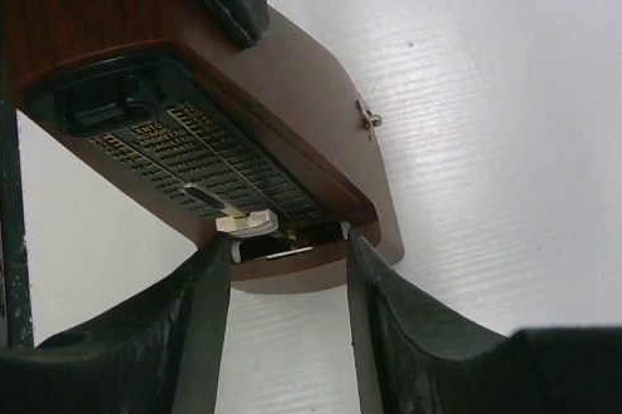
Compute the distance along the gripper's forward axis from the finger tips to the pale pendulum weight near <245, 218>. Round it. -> 2 centimeters.
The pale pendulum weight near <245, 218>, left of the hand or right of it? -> Left.
